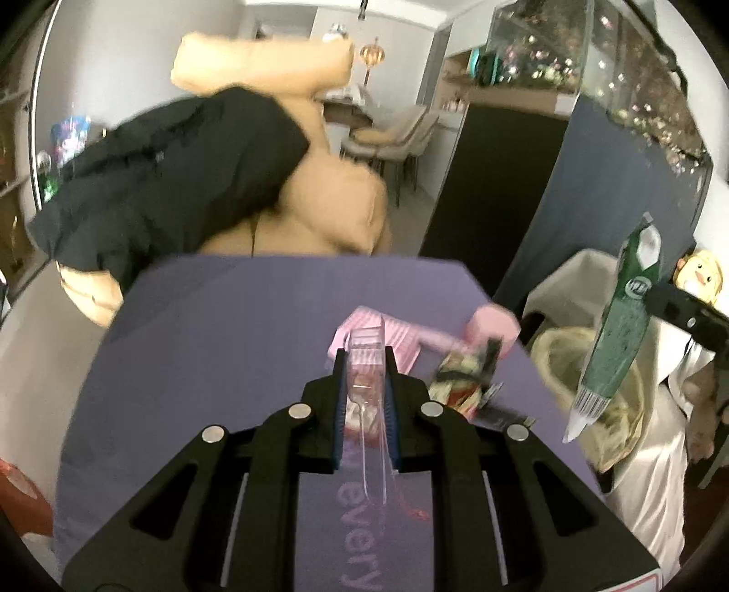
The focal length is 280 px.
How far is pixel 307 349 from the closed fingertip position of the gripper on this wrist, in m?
0.164

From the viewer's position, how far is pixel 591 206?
0.398 metres

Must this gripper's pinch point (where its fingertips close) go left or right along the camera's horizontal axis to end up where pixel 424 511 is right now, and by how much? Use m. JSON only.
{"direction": "right", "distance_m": 0.050}

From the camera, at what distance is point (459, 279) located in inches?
17.31

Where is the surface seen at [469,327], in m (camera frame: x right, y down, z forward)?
(0.137, 0.046, 0.332)

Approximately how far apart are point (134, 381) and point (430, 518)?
0.295 metres

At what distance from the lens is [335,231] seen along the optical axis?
47.8 cm

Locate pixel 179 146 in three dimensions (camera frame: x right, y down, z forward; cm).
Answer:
(-39.7, -31.5, 45.6)

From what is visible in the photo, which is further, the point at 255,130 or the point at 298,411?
the point at 255,130

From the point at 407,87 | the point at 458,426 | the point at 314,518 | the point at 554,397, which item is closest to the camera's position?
the point at 458,426

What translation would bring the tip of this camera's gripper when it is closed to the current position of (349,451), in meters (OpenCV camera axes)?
(-0.009, 0.096, 0.072)

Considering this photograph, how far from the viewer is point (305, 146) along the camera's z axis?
0.607 metres

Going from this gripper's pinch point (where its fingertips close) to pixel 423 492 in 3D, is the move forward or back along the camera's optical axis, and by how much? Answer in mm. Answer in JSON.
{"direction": "forward", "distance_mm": 48}

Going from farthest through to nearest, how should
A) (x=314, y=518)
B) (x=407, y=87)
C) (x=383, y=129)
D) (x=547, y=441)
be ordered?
(x=407, y=87) > (x=383, y=129) > (x=547, y=441) > (x=314, y=518)

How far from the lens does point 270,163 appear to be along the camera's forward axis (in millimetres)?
507

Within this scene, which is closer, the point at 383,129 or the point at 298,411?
the point at 298,411

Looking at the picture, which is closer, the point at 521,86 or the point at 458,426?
the point at 458,426

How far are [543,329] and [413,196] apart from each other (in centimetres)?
238.4

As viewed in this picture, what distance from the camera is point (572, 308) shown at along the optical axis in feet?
1.527

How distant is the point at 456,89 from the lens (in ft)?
8.684

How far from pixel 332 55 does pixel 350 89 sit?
2063mm

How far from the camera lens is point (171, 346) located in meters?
0.246

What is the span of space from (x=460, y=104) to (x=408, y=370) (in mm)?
3407

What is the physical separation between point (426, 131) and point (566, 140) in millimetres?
2336

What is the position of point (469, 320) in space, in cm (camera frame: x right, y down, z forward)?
(15.0, 4.0, 36.5)

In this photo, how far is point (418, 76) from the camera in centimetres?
318.6

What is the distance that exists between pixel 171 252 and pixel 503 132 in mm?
707
